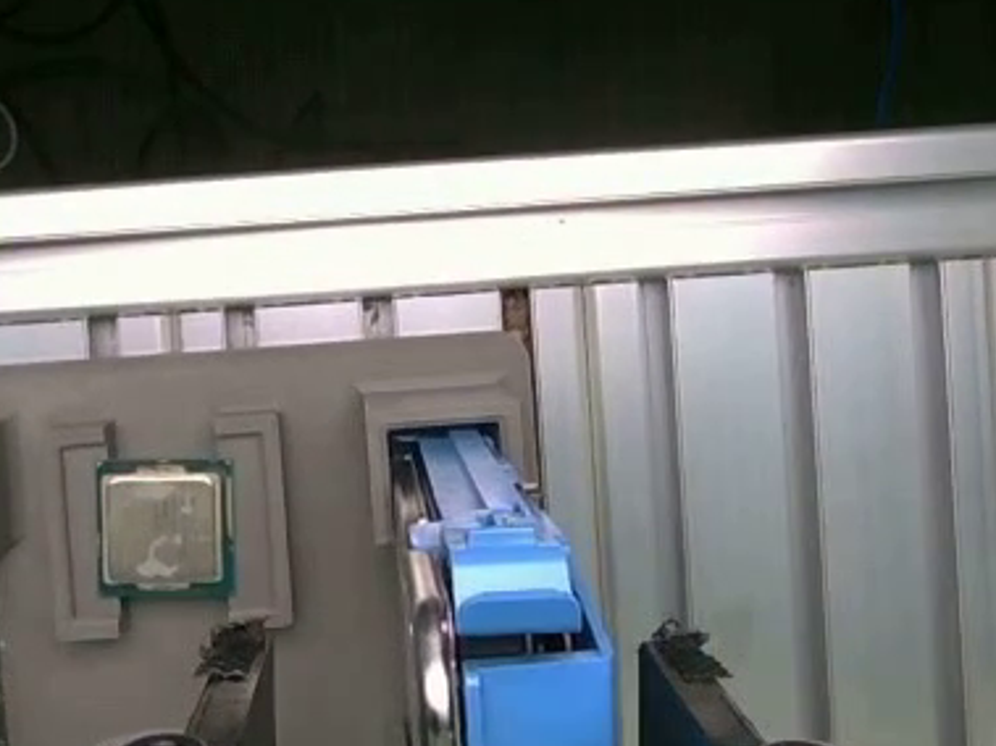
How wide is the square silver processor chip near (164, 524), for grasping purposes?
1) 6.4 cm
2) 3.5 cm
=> 2
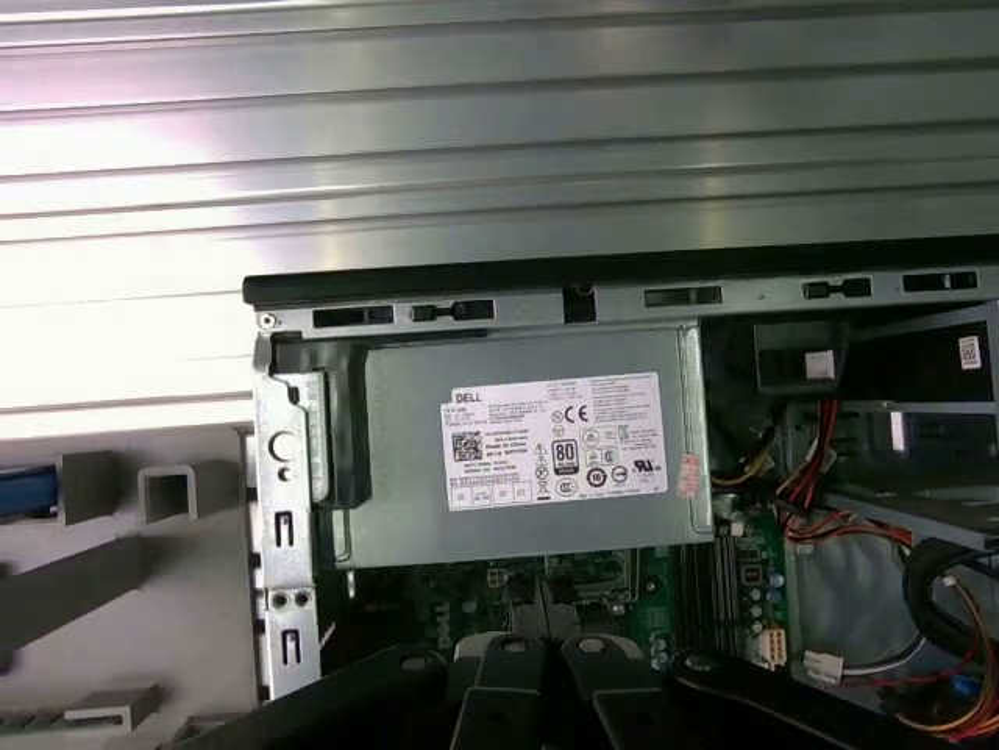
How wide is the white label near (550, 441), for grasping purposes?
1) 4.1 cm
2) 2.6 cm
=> 1
